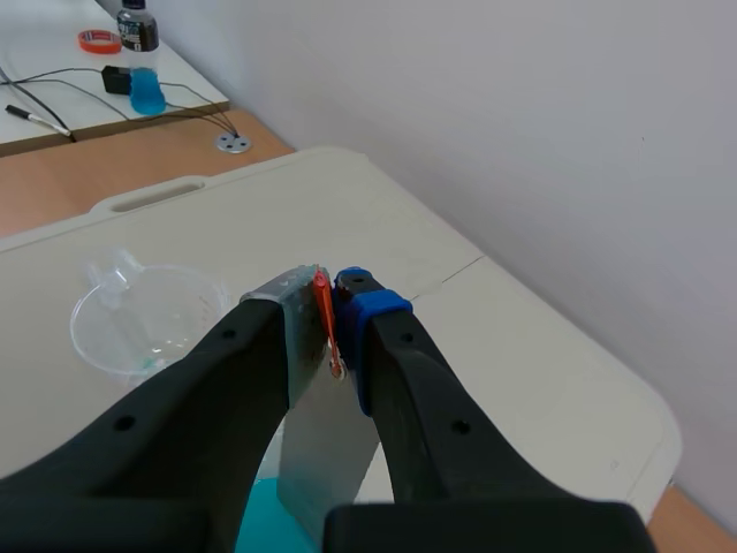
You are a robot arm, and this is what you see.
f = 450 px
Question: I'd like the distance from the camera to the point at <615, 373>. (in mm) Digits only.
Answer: 469

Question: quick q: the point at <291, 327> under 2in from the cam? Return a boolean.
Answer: False

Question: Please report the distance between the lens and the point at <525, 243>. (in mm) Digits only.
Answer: 668

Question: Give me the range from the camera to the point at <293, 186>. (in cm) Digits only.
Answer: 55.7

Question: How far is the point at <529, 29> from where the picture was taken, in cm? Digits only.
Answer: 53.8

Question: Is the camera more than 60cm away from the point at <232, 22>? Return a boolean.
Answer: True

